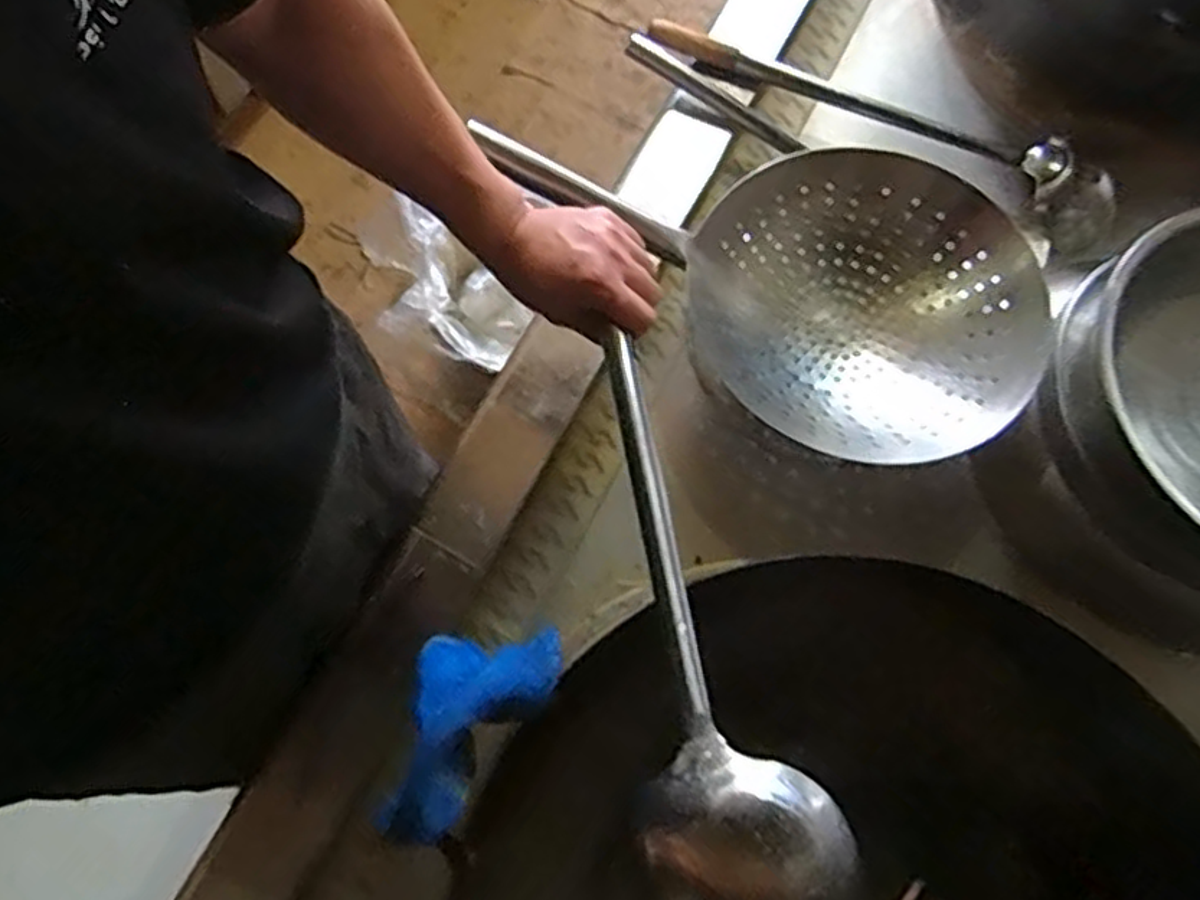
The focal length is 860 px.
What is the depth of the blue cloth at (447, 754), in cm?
52.8
